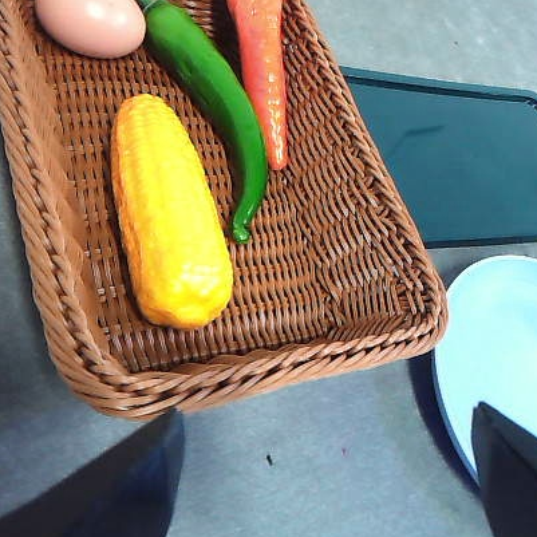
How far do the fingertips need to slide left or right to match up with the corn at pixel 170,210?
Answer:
left 3.0 in
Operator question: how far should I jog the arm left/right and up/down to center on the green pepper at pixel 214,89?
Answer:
left 2.9 in and up 1.9 in
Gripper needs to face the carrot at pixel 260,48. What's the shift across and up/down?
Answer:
left 1.8 in and up 2.8 in
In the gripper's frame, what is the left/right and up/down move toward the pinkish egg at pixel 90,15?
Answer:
left 5.6 in and up 3.5 in
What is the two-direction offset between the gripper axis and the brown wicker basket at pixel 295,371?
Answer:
left 0.7 in and down 2.4 in
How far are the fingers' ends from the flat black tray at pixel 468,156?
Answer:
17.3 in
